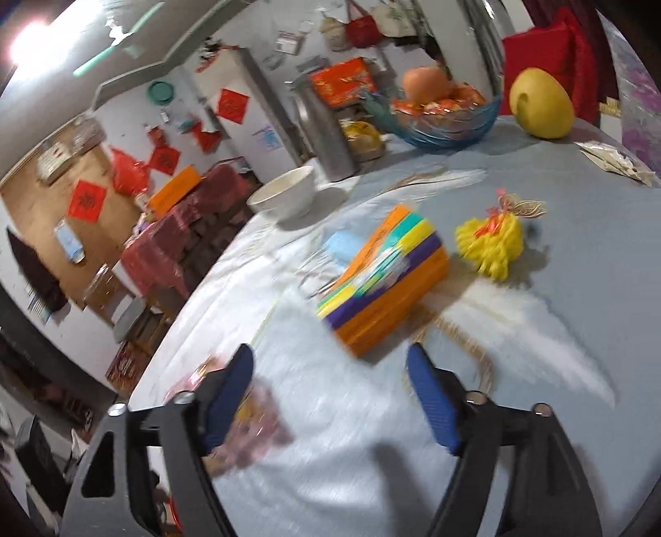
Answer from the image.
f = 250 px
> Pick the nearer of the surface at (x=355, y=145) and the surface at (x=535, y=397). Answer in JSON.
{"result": "surface at (x=535, y=397)"}
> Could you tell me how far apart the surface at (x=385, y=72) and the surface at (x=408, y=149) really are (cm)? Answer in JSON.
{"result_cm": 185.1}
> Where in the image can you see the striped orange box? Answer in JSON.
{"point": [388, 281]}
